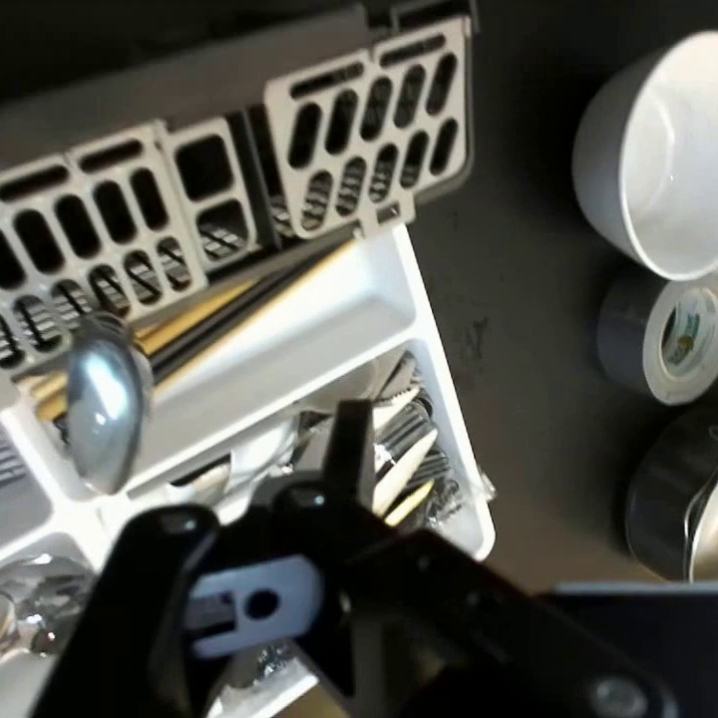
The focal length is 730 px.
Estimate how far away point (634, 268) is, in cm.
60.0
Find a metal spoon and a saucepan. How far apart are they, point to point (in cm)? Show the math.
Metal spoon: at (108, 398), depth ~ 23.3 cm
Saucepan: at (661, 515), depth ~ 67.5 cm
Gap across the image ~ 33.6 cm
Depth gap = 67.5 - 23.3 = 44.2 cm
Straight-line distance = sqrt(gap across the image**2 + depth gap**2) = sqrt(33.6**2 + 44.2**2) = 55.5 cm
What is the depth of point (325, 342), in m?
0.441
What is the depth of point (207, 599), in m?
0.106
